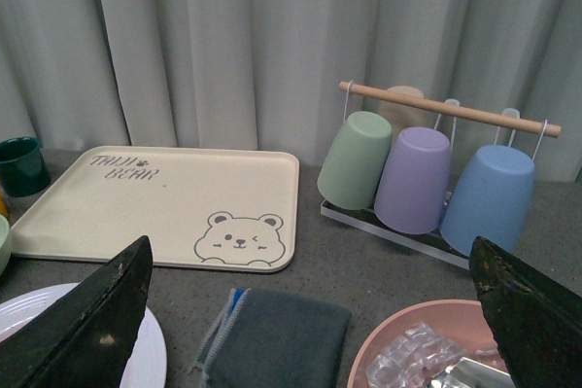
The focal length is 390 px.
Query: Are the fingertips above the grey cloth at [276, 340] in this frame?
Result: yes
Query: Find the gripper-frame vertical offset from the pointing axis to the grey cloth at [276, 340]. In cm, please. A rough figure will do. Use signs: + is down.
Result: 26
